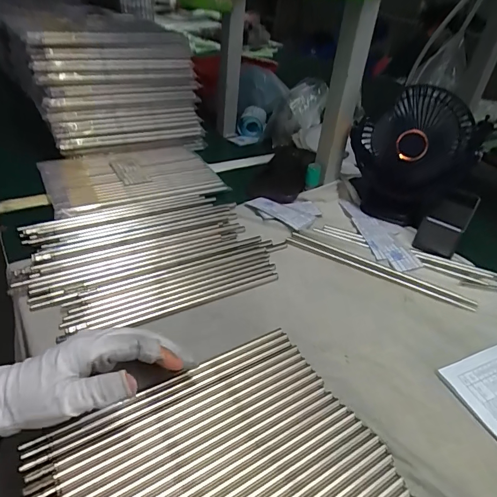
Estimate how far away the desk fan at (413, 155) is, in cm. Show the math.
Opposite edges: (413, 84), (413, 224)
Actual size ≈ 20.2 cm
Apparent size = 224 - 84 = 140 px
Focal length ≈ 400 px
Distance from the camera = focal length * actual size / apparent size = 400 * 20.2 / 140 = 57.7 cm
